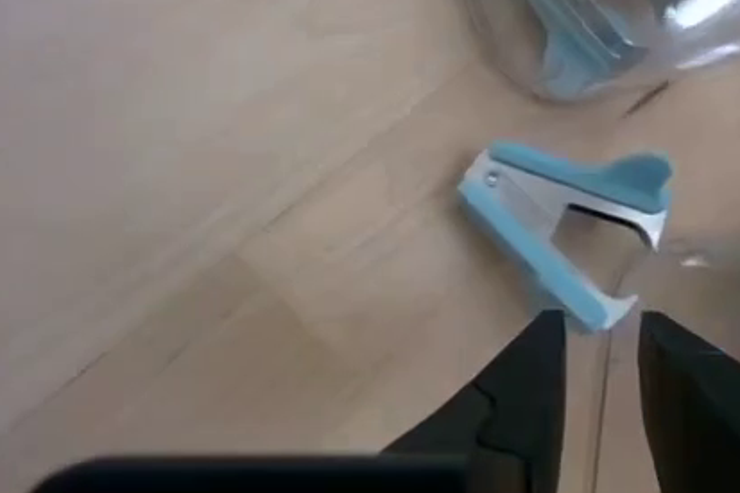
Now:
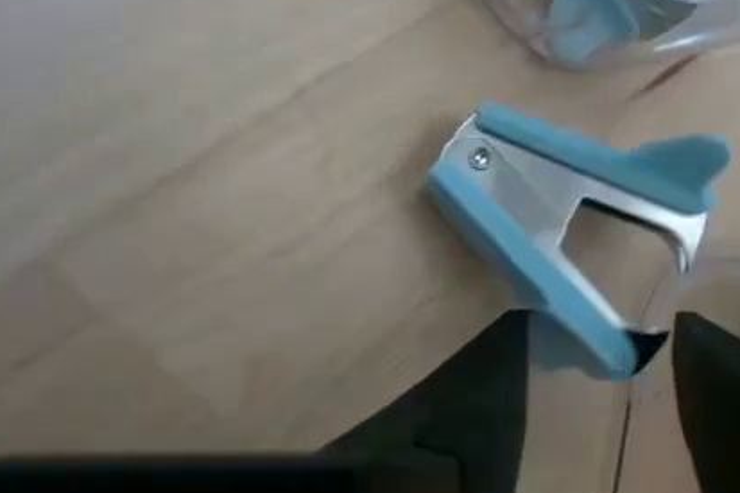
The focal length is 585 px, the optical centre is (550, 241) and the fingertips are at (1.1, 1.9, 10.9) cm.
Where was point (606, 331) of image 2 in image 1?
[588, 300]
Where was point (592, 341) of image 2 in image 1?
[577, 308]
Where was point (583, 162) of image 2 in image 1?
[567, 177]
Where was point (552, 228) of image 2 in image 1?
[546, 226]
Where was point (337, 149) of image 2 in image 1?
[397, 177]
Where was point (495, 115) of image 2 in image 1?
[501, 148]
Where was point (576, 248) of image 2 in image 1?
[564, 238]
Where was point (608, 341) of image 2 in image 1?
[590, 308]
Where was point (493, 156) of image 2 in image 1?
[501, 177]
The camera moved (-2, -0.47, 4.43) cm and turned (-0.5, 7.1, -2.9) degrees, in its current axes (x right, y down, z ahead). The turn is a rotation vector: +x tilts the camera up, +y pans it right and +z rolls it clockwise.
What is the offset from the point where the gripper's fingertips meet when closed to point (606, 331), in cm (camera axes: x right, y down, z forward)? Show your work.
Same point in image 1: (588, 300)
Lens distortion: small
Corrected for the turn = (588, 300) rotated by (0.5, -7.1, 2.9) degrees = (513, 295)
Parallax in x = 513 - 606 = -93 px
Pixels from centre = 513 - 550 = -37 px
Depth = (focal length × move right - pixels from centre × move ahead) / parallax = (585 × (-2) - (-37) × 4.43) / (-93) = (-1170 - (-163.91)) / (-93) = -1006.09 / (-93) = 10.8 cm
Right of the camera = (x - centre x) × depth / focal length = (606 - 550) × 10.8 / 585 = 1.0 cm
Down from the camera = (y - centre y) × depth / focal length = (331 - 241) × 10.8 / 585 = 1.7 cm
Offset = (right, down, depth) - fingertips = (1.0, 1.7, 10.8) - (1.1, 1.9, 10.9) = (-0.1, -0.2, -0.1) cm
Is that point where the fingertips would close? yes
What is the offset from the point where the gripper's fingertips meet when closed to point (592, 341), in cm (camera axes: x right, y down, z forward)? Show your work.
Same point in image 1: (577, 308)
Lens distortion: small
Corrected for the turn = (577, 308) rotated by (0.5, -7.1, 2.9) degrees = (501, 302)
Parallax in x = 501 - 592 = -91 px
Pixels from centre = 501 - 550 = -49 px
Depth = (focal length × move right - pixels from centre × move ahead) / parallax = (585 × (-2) - (-49) × 4.43) / (-91) = (-1170 - (-217.07)) / (-91) = -952.93 / (-91) = 10.5 cm
Right of the camera = (x - centre x) × depth / focal length = (592 - 550) × 10.5 / 585 = 0.8 cm
Down from the camera = (y - centre y) × depth / focal length = (341 - 241) × 10.5 / 585 = 1.8 cm
Offset = (right, down, depth) - fingertips = (0.8, 1.8, 10.5) - (1.1, 1.9, 10.9) = (-0.3, -0.1, -0.4) cm
Is that point where the fingertips would close? yes
